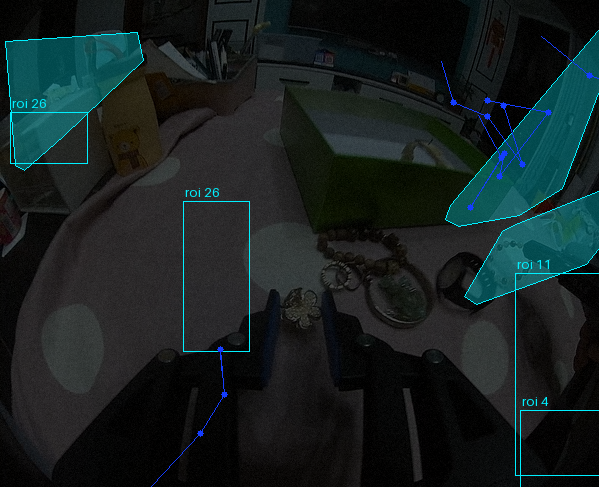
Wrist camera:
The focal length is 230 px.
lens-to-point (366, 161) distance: 143 mm
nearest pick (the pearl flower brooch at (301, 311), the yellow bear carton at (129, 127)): the pearl flower brooch
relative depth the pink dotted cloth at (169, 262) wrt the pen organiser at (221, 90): -159 mm
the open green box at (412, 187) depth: 170 mm
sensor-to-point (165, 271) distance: 145 mm
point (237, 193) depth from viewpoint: 211 mm
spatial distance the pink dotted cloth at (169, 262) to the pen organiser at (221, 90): 308 mm
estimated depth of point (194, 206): 191 mm
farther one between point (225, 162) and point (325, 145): point (225, 162)
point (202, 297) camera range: 138 mm
